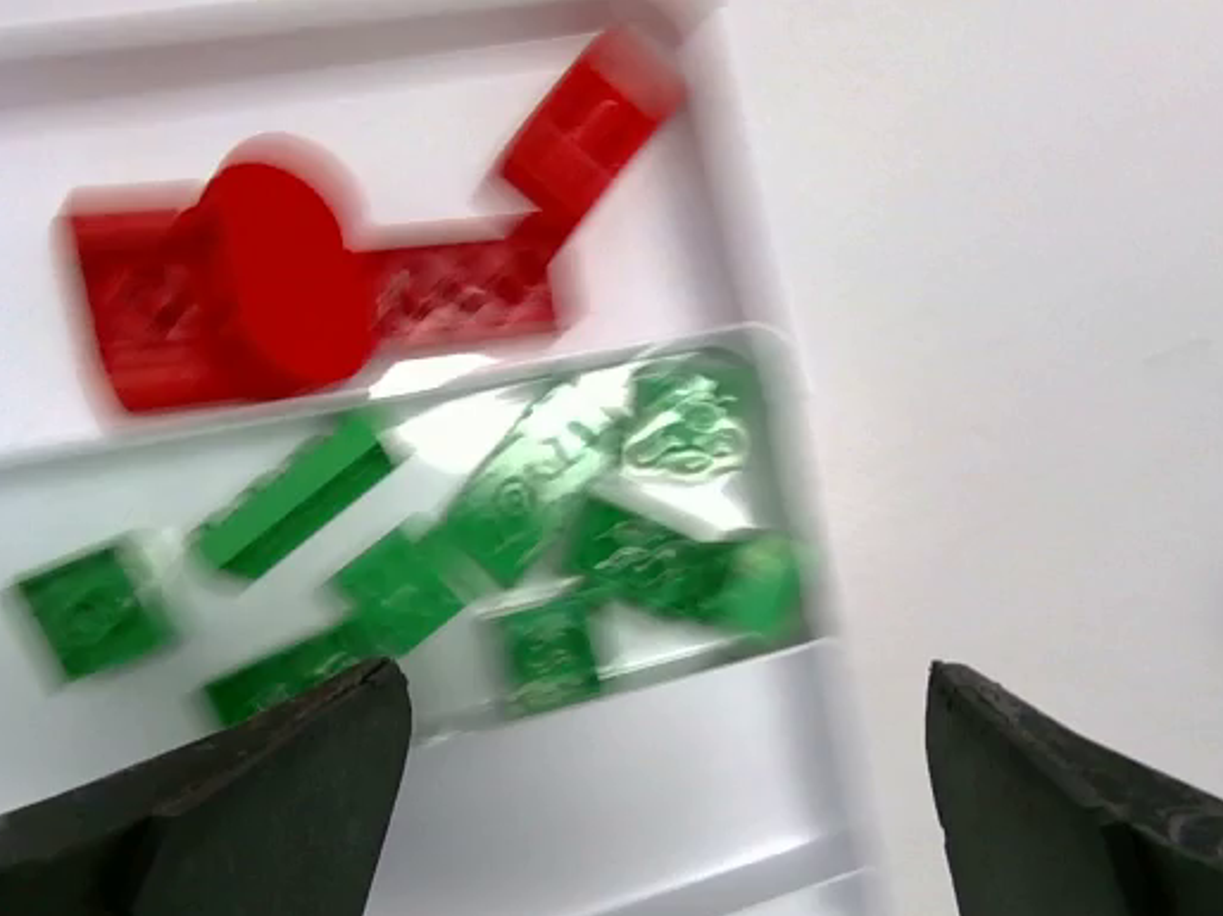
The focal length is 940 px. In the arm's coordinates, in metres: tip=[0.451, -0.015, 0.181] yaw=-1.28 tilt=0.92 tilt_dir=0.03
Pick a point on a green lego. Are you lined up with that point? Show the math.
Green lego: pixel (293, 669)
Spot straight below the gripper: (532, 630)
Error right in the image ≈ -0.069 m
Error up in the image ≈ -0.010 m
Image right, in the arm's axes = (cos(yaw), sin(yaw)) = (cos(-1.28), sin(-1.28)) = (0.287, -0.958)
Image up, in the arm's axes = (-sin(yaw), cos(yaw)) = (0.958, 0.287)
Move = error right · image right + error up · image up = -0.069 · (0.287, -0.958) + (-0.010) · (0.958, 0.287) = (-0.029, 0.063) m
New position = tip + move = (0.451, -0.015) + (-0.029, 0.063) = (0.422, 0.048) m
Distance to move = √((-0.029)² + 0.063²) = 0.069 m
Lined up (within 0.02 m)? 0.069 ≥ 0.02, so no
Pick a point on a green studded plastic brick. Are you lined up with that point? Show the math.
Green studded plastic brick: pixel (98, 610)
Spot straight below the gripper: (532, 630)
Error right in the image ≈ -0.118 m
Error up in the image ≈ 0.008 m
Image right, in the arm's axes = (cos(yaw), sin(yaw)) = (cos(-1.28), sin(-1.28)) = (0.287, -0.958)
Image up, in the arm's axes = (-sin(yaw), cos(yaw)) = (0.958, 0.287)
Move = error right · image right + error up · image up = -0.118 · (0.287, -0.958) + 0.008 · (0.958, 0.287) = (-0.026, 0.115) m
New position = tip + move = (0.451, -0.015) + (-0.026, 0.115) = (0.425, 0.100) m
Distance to move = √((-0.026)² + 0.115²) = 0.118 m
Lined up (within 0.02 m)? 0.118 ≥ 0.02, so no
